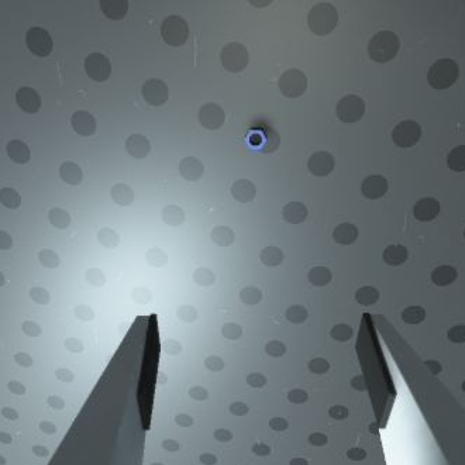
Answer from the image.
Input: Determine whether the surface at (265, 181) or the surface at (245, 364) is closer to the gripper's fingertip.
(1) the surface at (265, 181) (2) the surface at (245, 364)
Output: 1
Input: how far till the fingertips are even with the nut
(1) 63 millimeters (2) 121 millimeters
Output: 2
